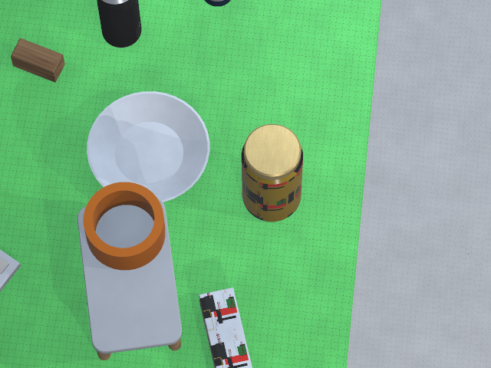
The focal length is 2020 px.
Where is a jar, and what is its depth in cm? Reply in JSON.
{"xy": [271, 172], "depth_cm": 246.2}
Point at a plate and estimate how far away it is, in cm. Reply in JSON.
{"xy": [149, 144], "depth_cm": 263.9}
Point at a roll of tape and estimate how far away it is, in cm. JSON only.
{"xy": [115, 199], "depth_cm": 251.7}
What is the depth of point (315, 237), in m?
2.593
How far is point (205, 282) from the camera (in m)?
2.570
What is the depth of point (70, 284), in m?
2.570
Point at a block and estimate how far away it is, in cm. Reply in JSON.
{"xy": [37, 60], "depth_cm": 265.4}
